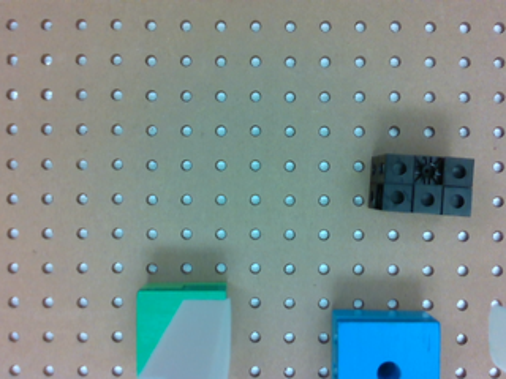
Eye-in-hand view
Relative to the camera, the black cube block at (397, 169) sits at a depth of 322 millimeters.
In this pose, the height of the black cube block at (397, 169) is 38 millimeters.
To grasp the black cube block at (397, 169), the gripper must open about 18 millimeters.
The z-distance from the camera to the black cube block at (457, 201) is 322 millimeters.
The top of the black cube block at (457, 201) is 39 millimeters above the table.
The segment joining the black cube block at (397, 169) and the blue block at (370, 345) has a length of 119 millimeters.
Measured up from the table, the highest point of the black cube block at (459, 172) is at 38 millimeters.
